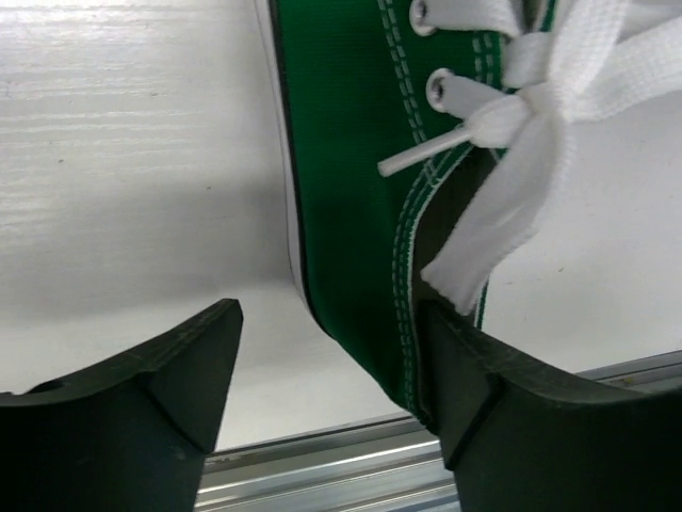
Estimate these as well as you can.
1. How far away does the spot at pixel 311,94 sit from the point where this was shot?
about 4.9 inches
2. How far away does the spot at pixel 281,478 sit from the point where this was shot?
about 9.4 inches
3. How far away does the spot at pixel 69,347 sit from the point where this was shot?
about 6.8 inches
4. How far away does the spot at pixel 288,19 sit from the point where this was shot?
about 4.6 inches
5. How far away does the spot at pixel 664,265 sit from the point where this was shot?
about 9.3 inches
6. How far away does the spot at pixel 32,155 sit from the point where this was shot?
about 5.5 inches
